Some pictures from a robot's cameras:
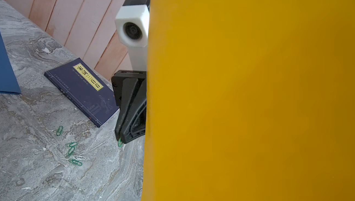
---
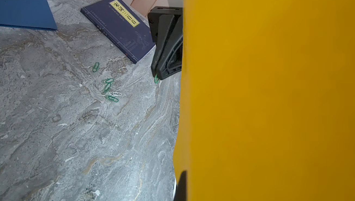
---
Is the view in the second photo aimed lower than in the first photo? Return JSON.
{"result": "yes"}
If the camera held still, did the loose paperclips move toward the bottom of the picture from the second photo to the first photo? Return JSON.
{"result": "yes"}
